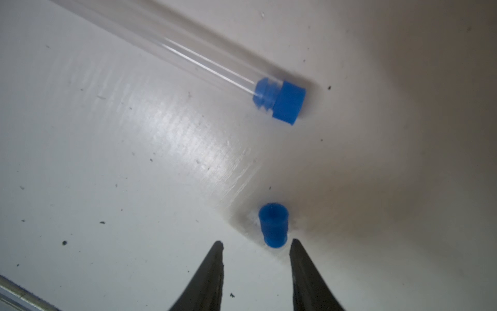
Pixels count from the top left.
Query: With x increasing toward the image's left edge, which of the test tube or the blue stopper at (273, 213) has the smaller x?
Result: The blue stopper.
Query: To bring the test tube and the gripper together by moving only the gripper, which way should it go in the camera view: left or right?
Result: Left.
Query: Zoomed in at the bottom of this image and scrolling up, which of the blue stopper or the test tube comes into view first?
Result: The blue stopper.
